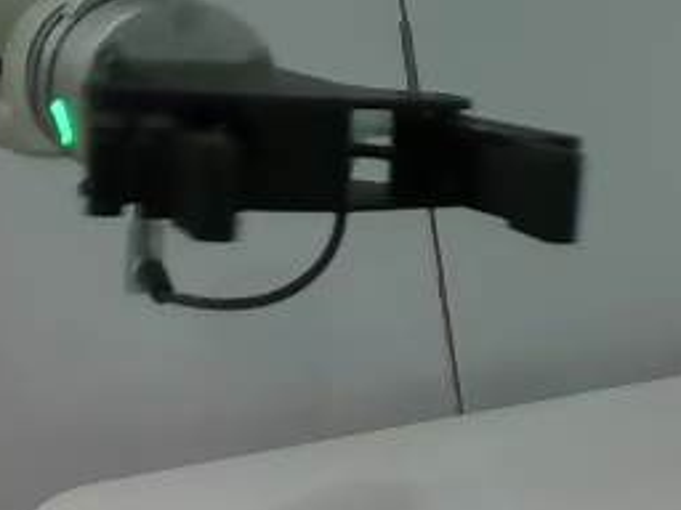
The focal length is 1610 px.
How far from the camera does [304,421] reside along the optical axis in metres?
0.851

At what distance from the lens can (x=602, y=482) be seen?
740 mm

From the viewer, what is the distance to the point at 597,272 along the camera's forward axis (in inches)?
32.94

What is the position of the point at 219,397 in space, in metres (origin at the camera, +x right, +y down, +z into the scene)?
(-0.062, 0.073, 0.844)

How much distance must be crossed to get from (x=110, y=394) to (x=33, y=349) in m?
0.046

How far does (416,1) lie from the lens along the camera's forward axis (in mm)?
785

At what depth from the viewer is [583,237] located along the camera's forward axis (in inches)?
32.71

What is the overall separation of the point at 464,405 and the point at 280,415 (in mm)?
96

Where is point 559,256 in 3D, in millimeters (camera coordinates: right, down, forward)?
(113, 1, 833)

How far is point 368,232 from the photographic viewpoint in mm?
822

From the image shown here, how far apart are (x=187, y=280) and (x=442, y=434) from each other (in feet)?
0.497

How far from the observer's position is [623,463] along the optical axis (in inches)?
29.83

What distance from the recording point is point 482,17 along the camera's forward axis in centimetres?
79.0

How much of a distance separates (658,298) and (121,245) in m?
0.279

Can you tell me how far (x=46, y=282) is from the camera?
81.8 centimetres

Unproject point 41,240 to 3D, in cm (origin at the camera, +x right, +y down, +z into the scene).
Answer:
(-14.9, -0.8, 81.1)
